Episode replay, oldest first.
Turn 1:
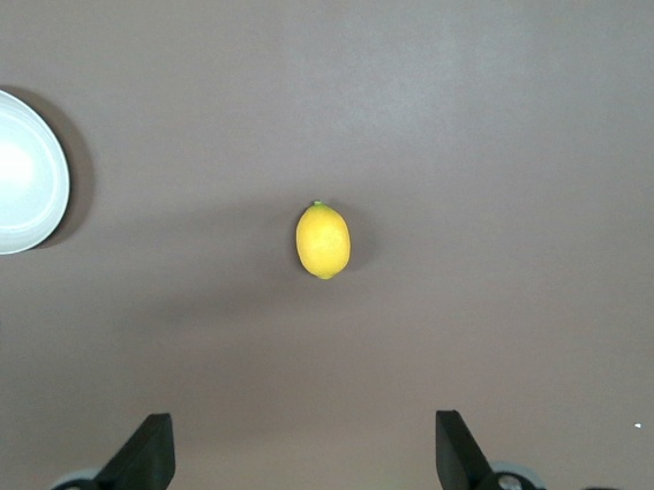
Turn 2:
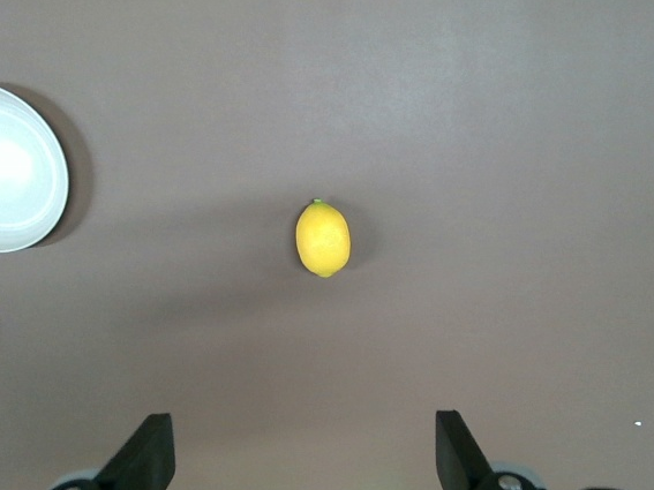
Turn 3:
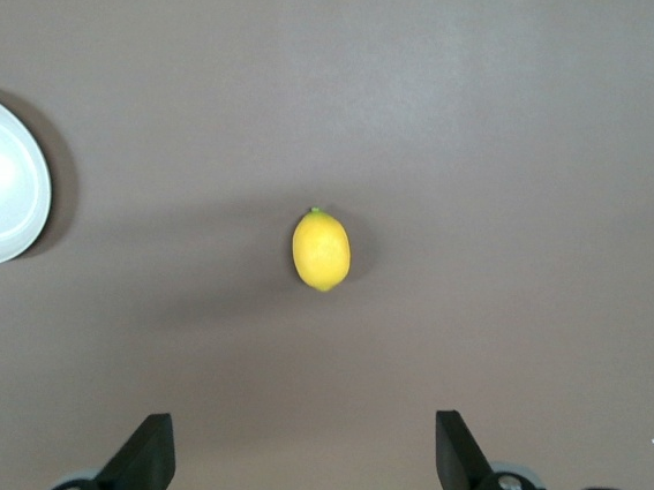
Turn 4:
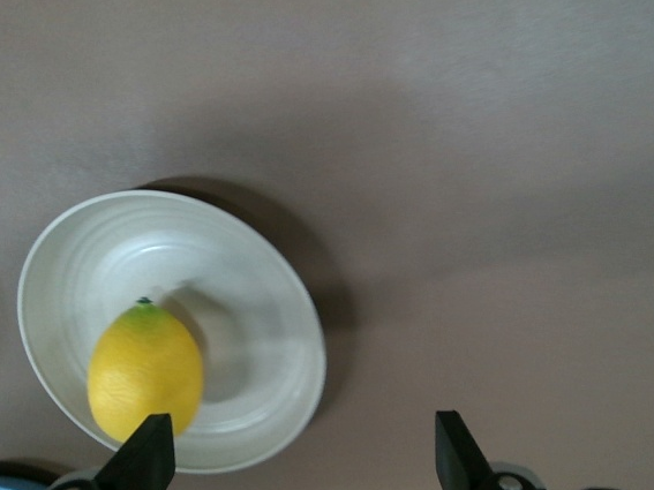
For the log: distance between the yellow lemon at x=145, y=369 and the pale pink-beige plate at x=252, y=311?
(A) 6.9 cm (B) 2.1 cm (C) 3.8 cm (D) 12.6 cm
(A)
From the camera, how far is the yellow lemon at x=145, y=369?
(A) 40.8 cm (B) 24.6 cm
(B)
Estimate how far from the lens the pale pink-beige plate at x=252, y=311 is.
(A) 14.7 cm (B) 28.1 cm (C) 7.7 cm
(B)
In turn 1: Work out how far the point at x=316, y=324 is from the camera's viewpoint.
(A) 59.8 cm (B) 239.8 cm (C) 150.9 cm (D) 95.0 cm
(A)
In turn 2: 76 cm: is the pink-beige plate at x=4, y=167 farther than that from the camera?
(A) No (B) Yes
(A)
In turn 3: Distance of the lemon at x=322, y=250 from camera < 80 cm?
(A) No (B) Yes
(B)
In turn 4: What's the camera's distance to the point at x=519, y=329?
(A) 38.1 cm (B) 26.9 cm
(B)
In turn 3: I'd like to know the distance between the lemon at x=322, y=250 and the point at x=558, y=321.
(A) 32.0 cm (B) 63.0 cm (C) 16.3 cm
(A)
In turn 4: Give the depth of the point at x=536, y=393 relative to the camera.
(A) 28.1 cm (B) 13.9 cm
(A)
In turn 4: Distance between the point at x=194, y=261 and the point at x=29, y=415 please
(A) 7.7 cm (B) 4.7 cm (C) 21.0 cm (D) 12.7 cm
(C)
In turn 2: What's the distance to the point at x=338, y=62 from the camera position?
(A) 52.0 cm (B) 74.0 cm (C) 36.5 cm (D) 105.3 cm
(A)
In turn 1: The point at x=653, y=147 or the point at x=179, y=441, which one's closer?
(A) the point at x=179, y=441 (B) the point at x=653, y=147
(B)
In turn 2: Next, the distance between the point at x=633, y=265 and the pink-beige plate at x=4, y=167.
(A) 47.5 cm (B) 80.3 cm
(B)
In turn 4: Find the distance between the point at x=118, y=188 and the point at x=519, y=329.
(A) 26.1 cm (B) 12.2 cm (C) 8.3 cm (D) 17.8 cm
(A)
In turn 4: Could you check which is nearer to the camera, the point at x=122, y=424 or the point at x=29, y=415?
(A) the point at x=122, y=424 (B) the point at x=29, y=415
(A)
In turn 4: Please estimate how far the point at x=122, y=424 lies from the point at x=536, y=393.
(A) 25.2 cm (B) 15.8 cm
(A)
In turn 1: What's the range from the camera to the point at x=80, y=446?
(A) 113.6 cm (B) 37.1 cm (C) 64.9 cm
(C)
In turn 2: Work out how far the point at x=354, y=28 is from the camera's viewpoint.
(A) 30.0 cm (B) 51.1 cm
(B)
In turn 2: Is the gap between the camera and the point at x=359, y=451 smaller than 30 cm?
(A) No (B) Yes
(A)
